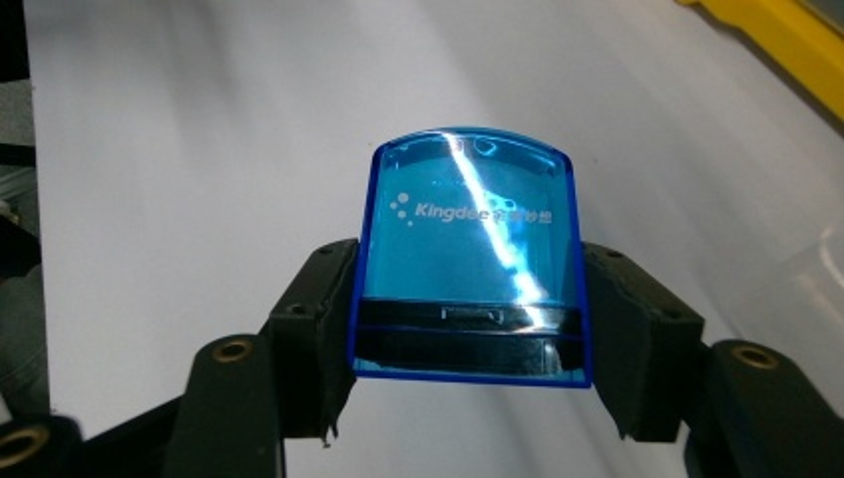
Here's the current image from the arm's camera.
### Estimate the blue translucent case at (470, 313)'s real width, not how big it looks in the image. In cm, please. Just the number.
4.4

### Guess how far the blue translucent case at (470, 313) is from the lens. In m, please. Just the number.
0.082

